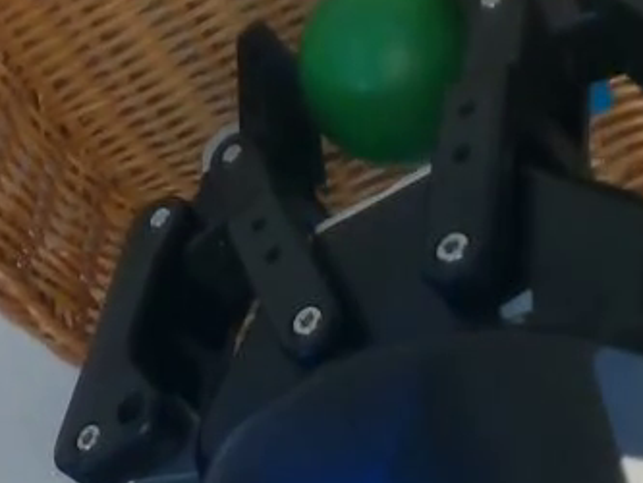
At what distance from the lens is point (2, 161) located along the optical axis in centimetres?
36.2

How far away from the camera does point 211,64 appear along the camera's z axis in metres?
0.360

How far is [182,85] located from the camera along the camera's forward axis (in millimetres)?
366

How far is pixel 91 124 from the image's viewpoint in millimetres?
377

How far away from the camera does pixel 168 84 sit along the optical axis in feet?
1.200

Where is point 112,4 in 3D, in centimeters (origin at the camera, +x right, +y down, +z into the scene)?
(-6.3, -7.1, 34.7)

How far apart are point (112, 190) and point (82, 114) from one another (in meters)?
0.033

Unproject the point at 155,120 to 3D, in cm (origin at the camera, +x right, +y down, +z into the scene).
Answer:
(-5.4, -3.9, 37.6)

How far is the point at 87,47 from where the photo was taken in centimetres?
35.8

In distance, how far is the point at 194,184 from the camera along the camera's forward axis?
0.395 m

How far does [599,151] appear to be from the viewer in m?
0.361

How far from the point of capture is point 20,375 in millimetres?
487

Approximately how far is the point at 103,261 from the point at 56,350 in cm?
3.4

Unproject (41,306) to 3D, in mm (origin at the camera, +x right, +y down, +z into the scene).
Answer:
(-89, 21, 370)
